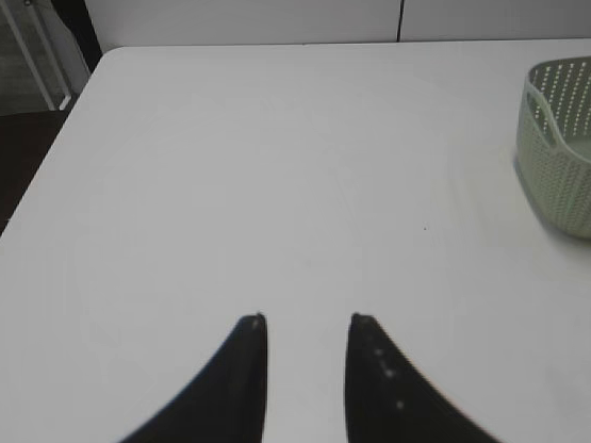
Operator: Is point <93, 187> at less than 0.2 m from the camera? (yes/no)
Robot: no
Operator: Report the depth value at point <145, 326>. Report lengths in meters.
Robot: 0.416
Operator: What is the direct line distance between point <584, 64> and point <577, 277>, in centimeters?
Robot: 18.5
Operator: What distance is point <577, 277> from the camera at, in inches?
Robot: 16.5
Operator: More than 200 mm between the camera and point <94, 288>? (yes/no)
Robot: yes
